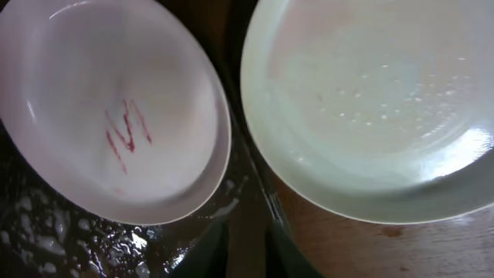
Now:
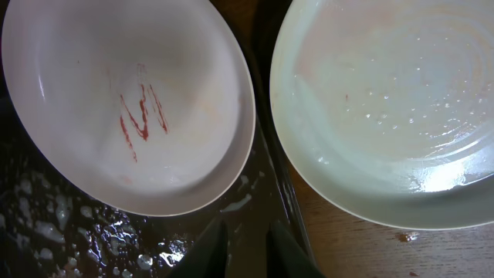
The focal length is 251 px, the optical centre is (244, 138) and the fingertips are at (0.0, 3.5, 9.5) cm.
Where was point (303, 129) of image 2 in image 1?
[281, 131]
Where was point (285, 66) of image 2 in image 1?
[257, 71]
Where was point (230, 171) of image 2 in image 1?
[213, 177]
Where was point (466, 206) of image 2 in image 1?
[447, 197]
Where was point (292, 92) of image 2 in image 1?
[267, 96]
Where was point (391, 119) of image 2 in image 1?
[365, 116]
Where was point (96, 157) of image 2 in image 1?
[88, 171]
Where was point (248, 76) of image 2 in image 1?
[220, 84]
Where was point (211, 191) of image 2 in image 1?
[198, 198]
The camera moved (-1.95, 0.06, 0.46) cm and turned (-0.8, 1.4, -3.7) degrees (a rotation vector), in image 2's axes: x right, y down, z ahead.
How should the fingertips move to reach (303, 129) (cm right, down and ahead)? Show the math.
Match in image 1: (281, 131)
Lens distortion: small
With the camera's turn undone = (281, 131) rotated by (0.8, -1.4, 3.7) degrees = (275, 130)
Disparity in x = 275 - 303 = -28 px
Pixels from centre = 275 - 244 = 31 px
Depth = (focal length × move right - pixels from centre × move ahead) / disparity = (251 × (-1.95) - 31 × 0.46) / (-28) = (-489.45 - 14.26) / (-28) = -503.71 / (-28) = 18.0 cm
Right of the camera = (x - centre x) × depth / focal length = (303 - 244) × 18.0 / 251 = 4.2 cm
Down from the camera = (y - centre y) × depth / focal length = (129 - 138) × 18.0 / 251 = -0.6 cm
Offset = (right, down, depth) - fingertips = (4.2, -0.6, 18.0) - (0.0, 3.5, 9.5) = (4.2, -4.1, 8.5) cm
Would closing now pinch that exact spot? no
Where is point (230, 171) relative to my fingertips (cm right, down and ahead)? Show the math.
Match in image 1: (213, 177)
Lens distortion: small
With the camera's turn undone = (213, 177) rotated by (0.8, -1.4, 3.7) degrees = (204, 171)
Disparity in x = 204 - 230 = -26 px
Pixels from centre = 204 - 244 = -40 px
Depth = (focal length × move right - pixels from centre × move ahead) / disparity = (251 × (-1.95) - (-40) × 0.46) / (-26) = (-489.45 - (-18.4)) / (-26) = -471.05 / (-26) = 18.1 cm
Right of the camera = (x - centre x) × depth / focal length = (230 - 244) × 18.1 / 251 = -1.0 cm
Down from the camera = (y - centre y) × depth / focal length = (171 - 138) × 18.1 / 251 = 2.4 cm
Offset = (right, down, depth) - fingertips = (-1.0, 2.4, 18.1) - (0.0, 3.5, 9.5) = (-1.0, -1.1, 8.6) cm
Would closing now pinch that exact spot? no
